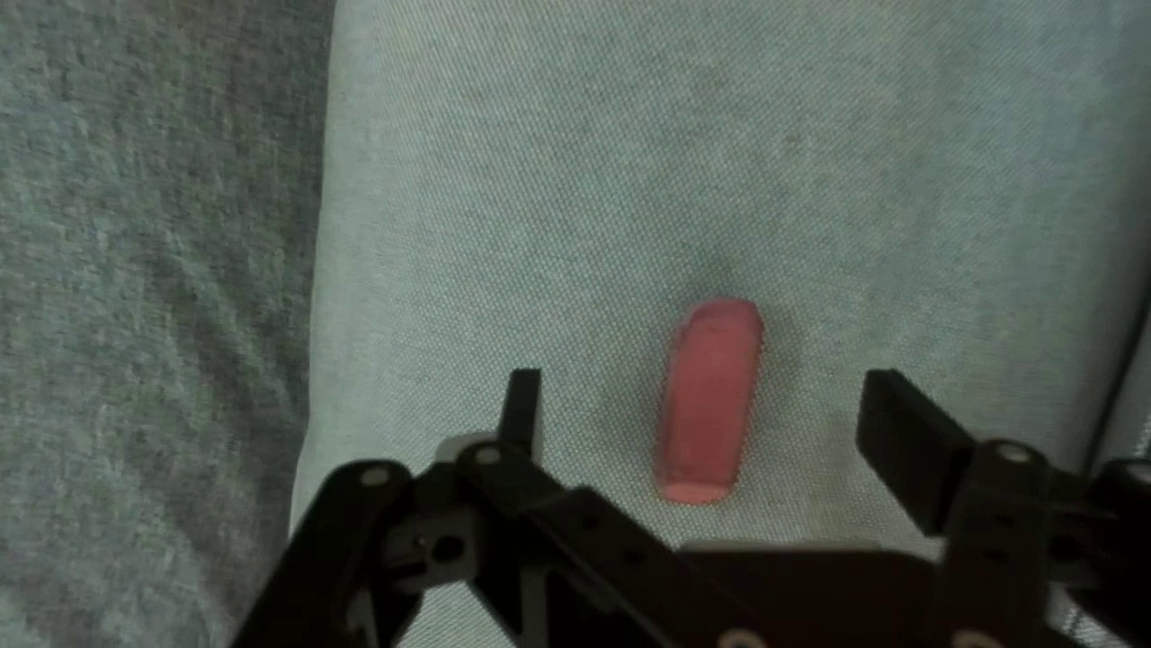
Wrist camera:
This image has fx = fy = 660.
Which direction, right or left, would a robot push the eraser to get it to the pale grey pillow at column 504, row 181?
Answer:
left
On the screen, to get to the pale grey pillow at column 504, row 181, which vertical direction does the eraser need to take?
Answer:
up
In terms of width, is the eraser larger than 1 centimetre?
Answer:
yes
